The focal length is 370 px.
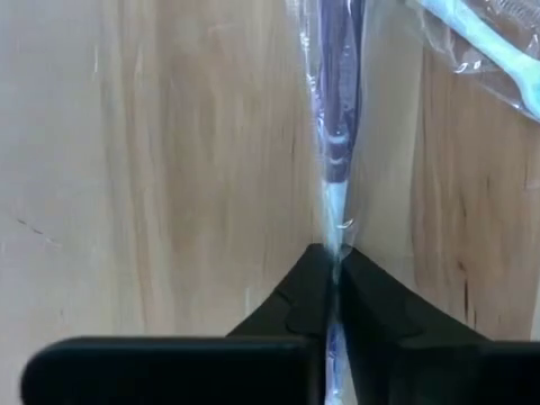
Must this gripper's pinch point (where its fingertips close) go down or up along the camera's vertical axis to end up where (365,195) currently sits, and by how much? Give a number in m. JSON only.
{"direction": "up", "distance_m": 0.022}

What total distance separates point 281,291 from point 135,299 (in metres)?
0.04

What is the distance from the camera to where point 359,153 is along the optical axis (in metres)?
0.09

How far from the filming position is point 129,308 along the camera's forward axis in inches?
3.78

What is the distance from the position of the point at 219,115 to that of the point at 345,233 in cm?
4.2

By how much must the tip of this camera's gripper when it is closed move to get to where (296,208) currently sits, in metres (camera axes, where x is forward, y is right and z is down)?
(-0.018, -0.012, -0.018)

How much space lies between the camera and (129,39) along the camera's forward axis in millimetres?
83

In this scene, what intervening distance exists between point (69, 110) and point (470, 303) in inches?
4.41

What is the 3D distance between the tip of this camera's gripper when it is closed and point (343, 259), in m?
0.02

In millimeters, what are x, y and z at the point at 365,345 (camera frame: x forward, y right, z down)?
(72, 19, 29)

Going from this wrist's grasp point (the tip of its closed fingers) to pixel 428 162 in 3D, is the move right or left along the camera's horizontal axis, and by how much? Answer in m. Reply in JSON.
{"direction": "right", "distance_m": 0.020}

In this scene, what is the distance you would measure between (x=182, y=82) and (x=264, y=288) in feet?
0.18

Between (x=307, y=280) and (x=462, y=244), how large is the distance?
44 millimetres

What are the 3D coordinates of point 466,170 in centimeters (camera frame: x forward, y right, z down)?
(8.8, 4.9, -0.8)

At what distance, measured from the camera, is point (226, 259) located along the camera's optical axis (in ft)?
0.30

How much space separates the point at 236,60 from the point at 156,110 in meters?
0.02

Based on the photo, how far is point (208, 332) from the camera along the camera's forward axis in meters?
0.10

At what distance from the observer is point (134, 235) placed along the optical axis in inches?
3.62

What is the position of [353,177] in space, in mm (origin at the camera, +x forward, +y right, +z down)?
(88, 21, -6)

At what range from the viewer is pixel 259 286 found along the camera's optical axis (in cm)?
9.4

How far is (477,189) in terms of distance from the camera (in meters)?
0.09

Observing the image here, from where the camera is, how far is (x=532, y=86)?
8.2cm
